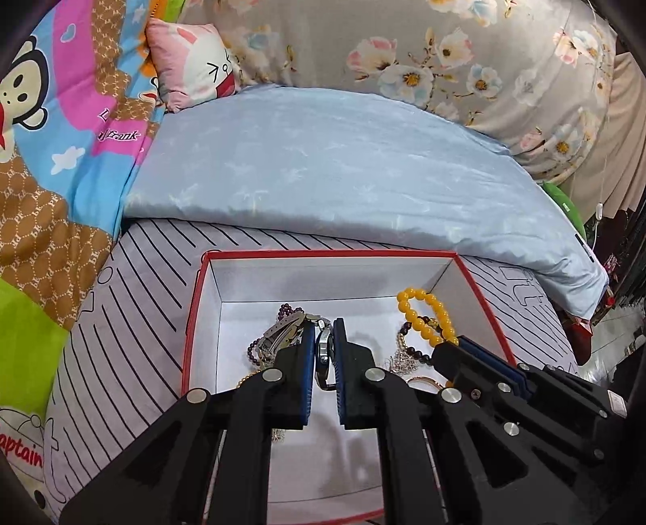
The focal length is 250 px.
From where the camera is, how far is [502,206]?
41.6cm

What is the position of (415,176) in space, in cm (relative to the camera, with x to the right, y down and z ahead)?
(16.1, -15.0, 39.6)

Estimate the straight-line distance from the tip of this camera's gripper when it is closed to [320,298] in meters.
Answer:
0.099

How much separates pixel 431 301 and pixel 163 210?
303mm

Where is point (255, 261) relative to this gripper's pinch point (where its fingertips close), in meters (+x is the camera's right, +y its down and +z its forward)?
(-0.051, -0.035, 0.055)

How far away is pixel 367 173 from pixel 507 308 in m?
0.287

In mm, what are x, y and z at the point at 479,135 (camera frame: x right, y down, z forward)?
(688, -557, 829)

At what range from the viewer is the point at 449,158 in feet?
1.773

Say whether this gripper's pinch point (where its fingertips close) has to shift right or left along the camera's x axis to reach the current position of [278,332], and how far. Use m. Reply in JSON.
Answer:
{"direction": "left", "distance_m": 0.036}

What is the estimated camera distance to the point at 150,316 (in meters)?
0.189

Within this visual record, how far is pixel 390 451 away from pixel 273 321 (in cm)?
17.4

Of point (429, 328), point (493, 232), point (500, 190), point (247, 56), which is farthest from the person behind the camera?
point (247, 56)

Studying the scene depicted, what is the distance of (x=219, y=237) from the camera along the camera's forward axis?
0.885ft

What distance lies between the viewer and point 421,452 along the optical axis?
44mm

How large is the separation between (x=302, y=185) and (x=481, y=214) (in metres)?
0.306

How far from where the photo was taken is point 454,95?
0.744m

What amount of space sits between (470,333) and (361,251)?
5.10 inches

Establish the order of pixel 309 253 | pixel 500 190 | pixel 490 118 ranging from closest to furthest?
pixel 309 253 < pixel 500 190 < pixel 490 118

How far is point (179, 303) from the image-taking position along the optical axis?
0.670 feet

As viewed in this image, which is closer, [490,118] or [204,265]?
[204,265]

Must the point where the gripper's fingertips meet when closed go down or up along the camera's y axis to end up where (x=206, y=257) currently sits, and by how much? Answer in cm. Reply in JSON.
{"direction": "up", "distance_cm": 3.8}

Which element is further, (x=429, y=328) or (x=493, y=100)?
(x=493, y=100)

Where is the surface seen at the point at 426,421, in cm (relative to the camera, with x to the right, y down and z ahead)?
(3.3, 5.1, 6.3)

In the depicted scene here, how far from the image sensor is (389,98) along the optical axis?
2.698ft

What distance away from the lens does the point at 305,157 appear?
0.371 metres

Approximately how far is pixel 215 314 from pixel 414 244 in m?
0.238

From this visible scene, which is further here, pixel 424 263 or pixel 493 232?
pixel 493 232
